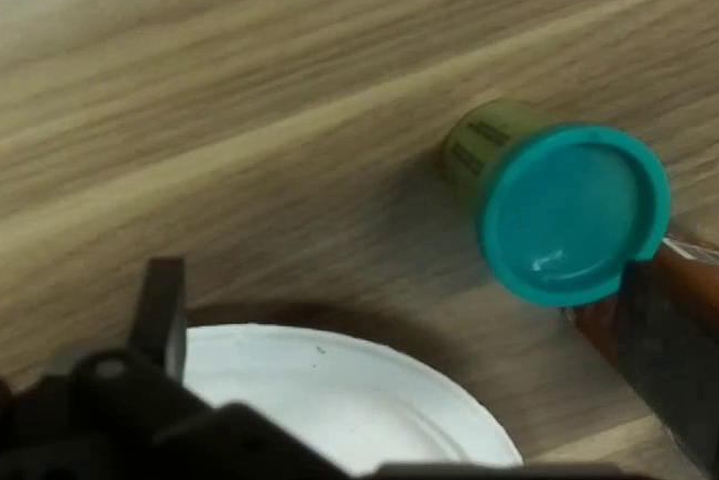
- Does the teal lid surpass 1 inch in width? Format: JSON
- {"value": true}
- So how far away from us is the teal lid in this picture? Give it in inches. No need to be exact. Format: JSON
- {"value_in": 9}
